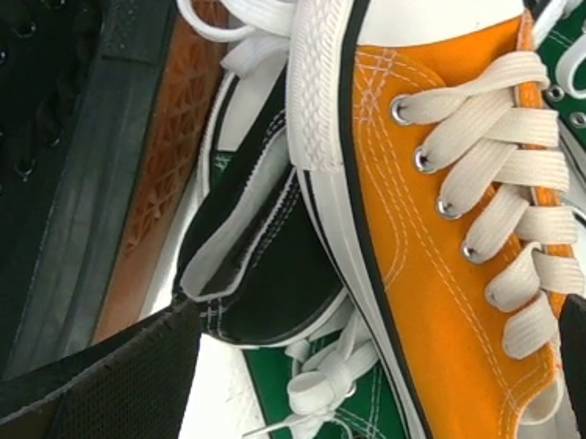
Q1. how far between the spot at pixel <557, 103> and the spot at pixel <163, 189>
Use centimeters. No need to be exact. Number only.
A1. 19

Q2. Which of the spot at pixel <16, 186> or the spot at pixel <508, 211> is the shorter distance from the camera?
A2. spot at pixel <508, 211>

Q3. How far is the spot at pixel <41, 55> from me, looking through this camera? Use centimeters. No need to be exact. Number only.
A3. 26

